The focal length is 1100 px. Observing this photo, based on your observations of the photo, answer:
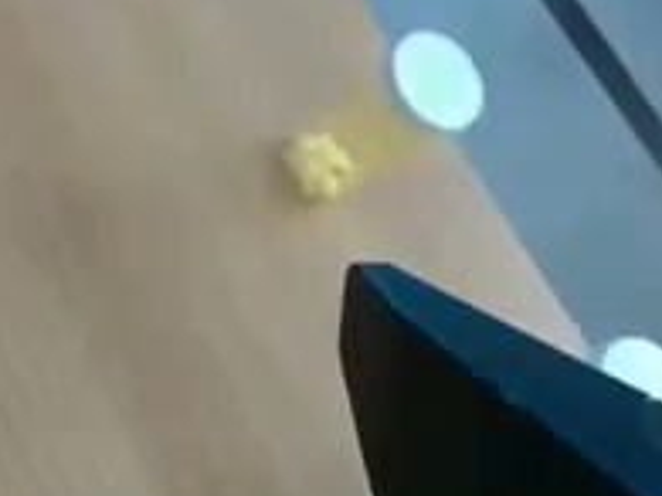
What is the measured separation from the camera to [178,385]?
0.955 feet

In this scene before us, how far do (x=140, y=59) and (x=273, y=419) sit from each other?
107 mm

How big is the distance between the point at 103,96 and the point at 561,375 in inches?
9.32

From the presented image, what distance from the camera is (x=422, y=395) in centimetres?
9.4

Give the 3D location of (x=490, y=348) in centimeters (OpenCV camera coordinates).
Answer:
(1.1, 0.7, 9.1)

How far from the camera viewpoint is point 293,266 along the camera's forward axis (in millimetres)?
321

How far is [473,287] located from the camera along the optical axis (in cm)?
35.2

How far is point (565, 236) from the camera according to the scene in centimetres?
182.5

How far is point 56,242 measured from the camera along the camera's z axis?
28.3 centimetres

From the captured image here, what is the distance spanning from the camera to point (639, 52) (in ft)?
6.703

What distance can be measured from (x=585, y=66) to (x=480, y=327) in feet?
6.356

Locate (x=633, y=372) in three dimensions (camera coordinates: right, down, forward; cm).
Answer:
(6.7, 2.7, 28.3)

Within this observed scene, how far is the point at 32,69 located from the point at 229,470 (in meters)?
0.119

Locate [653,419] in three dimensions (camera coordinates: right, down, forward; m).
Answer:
(0.020, 0.011, 0.081)

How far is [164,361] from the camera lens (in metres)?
0.291

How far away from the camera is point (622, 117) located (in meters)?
1.967

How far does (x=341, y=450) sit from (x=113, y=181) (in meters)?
0.094
